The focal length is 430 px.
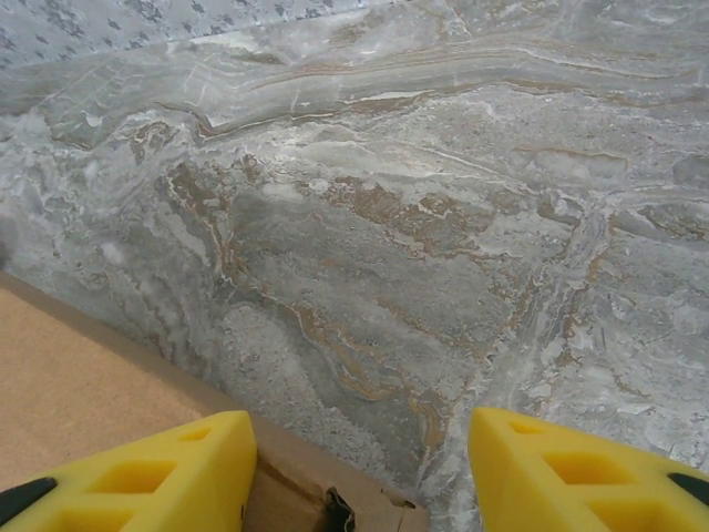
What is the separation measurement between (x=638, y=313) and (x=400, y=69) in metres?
0.251

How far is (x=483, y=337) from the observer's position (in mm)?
247

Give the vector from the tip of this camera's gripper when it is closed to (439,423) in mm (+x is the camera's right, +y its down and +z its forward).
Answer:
(44, 50, 142)

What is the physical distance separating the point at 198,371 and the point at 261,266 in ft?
0.274

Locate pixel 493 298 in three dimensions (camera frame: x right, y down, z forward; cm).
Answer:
(8.1, 1.9, 25.4)

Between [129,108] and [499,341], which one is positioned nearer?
[499,341]

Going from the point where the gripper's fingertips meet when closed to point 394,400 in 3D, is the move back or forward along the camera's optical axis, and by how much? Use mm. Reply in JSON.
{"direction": "forward", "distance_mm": 154}

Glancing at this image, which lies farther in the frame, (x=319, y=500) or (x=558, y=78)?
(x=558, y=78)

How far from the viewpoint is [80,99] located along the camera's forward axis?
1.557ft

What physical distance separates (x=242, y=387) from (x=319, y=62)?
28.3 cm

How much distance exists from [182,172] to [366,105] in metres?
0.169

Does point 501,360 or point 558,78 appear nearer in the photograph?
point 501,360

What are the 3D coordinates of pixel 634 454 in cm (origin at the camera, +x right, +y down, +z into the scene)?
(4.5, 3.0, 6.9)

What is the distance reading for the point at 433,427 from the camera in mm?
236

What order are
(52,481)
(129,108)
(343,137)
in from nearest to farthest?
1. (52,481)
2. (343,137)
3. (129,108)

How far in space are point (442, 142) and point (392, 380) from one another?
171 millimetres

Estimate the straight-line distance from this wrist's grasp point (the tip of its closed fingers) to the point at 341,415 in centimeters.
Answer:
16.8

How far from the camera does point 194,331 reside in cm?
30.6

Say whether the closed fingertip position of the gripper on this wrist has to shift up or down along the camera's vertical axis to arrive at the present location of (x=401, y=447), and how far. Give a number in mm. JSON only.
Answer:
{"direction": "down", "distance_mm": 64}

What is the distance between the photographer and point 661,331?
0.222m

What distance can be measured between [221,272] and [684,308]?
0.289 meters

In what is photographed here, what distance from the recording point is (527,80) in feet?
1.020

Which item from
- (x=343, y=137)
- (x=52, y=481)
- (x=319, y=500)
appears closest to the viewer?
(x=52, y=481)

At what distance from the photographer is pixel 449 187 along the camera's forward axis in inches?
11.55

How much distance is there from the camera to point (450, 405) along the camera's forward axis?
0.780ft

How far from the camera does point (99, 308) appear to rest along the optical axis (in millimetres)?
341

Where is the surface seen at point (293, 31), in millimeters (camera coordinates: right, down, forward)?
(-61, -226, 413)
